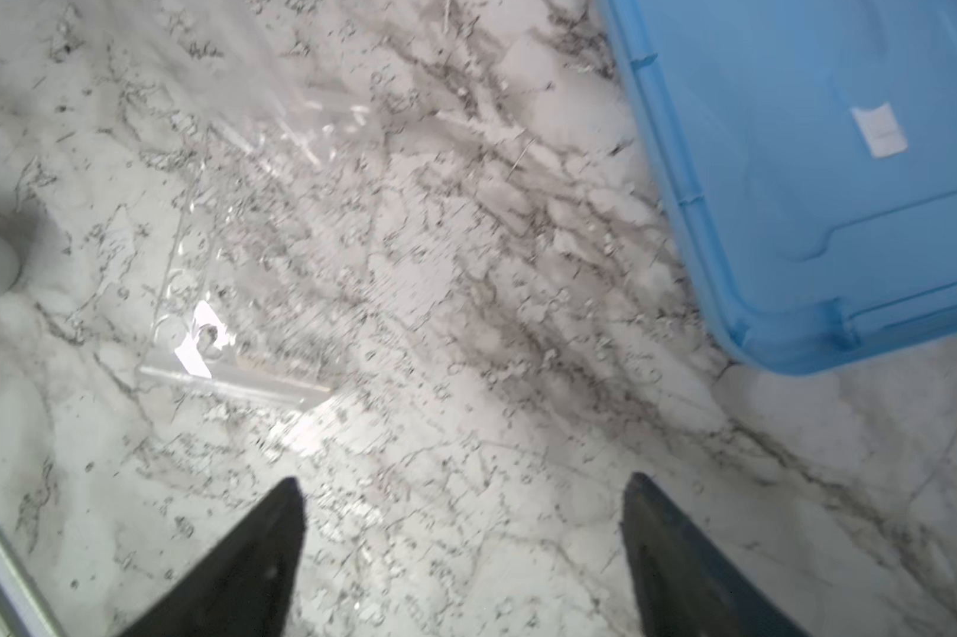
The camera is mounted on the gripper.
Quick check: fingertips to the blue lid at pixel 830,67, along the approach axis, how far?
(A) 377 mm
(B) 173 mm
(B)
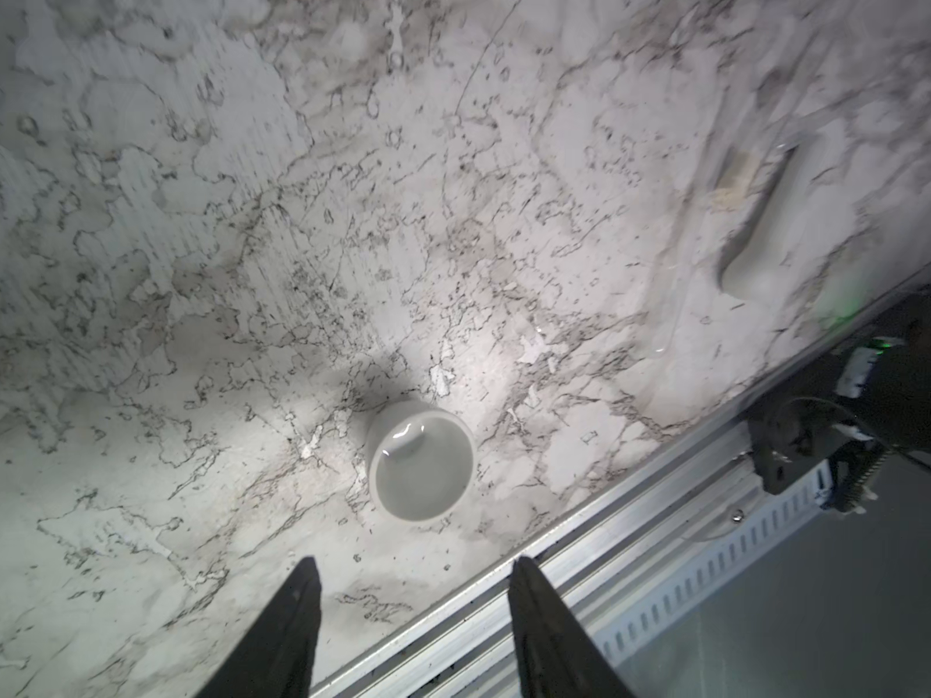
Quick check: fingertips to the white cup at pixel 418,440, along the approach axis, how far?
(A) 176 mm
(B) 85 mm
(B)
